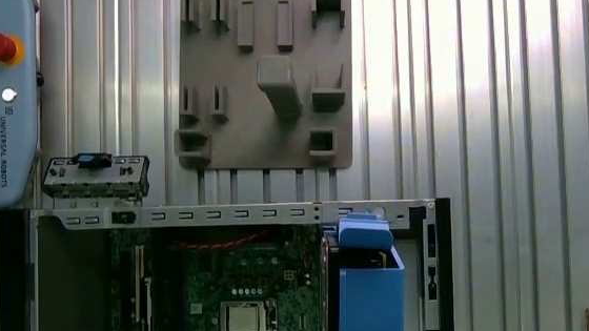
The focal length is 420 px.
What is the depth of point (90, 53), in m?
0.504
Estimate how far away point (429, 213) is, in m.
0.333
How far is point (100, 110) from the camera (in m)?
0.502
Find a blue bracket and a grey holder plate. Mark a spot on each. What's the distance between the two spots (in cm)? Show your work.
Blue bracket: at (370, 290), depth ≈ 12.4 cm
Grey holder plate: at (257, 33), depth ≈ 49.3 cm
Offset in the image plane ≈ 25.0 cm
Depth offset = 49.3 − 12.4 = 36.9 cm
Straight-line distance = √(offset in the image plane² + depth offset²) = √(25.0² + 36.9²) = 44.6 cm
